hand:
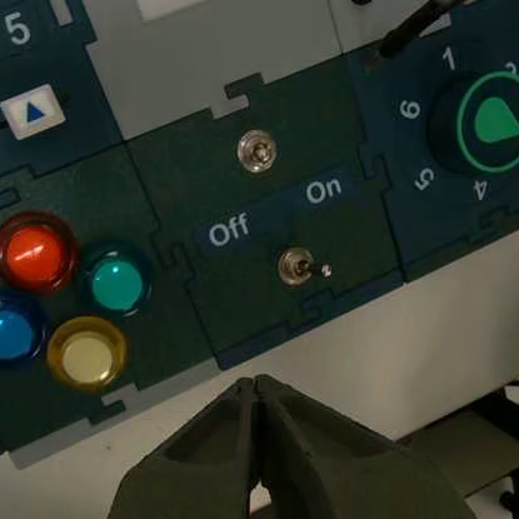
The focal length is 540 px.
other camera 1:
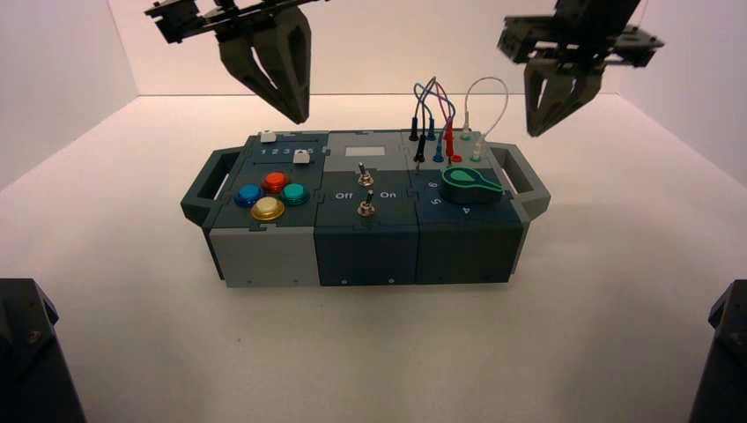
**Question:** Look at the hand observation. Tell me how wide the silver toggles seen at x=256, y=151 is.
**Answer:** It measures about 0.7 inches.

